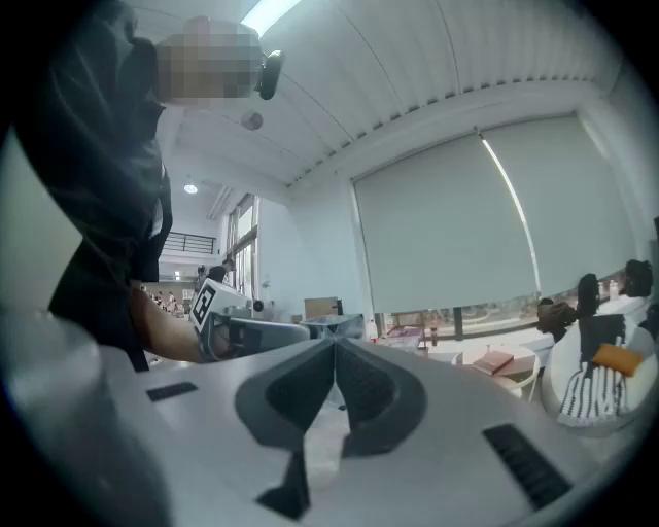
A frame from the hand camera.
Roughly how far is the spot at (407, 216) from the spot at (322, 161) in the actual scene in m?
1.43 metres

Which one's nearer, the spot at (456, 251) or the spot at (322, 161)?
the spot at (456, 251)

I'd like the distance from the camera to the spot at (410, 142). (Unit: m)
1.47 metres

Estimate the distance from the camera to the spot at (407, 216). (Unit: m)
1.62 metres

Range to the spot at (195, 251) in m?
4.76 metres

distance camera the spot at (305, 241)
(Unit: m)
2.27 metres

Depth of the spot at (199, 197) from the viewer in m?
4.48 metres

